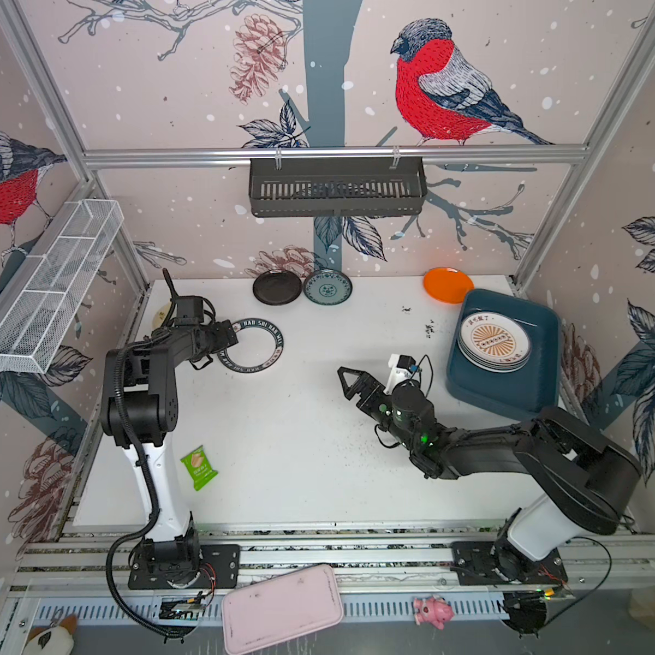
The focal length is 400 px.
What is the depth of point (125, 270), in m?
1.191
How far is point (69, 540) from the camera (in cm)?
80.3
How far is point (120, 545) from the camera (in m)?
0.672
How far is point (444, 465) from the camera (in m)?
0.661
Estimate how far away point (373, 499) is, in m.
0.827
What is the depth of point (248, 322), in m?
1.114
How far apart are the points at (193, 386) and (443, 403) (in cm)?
62.6
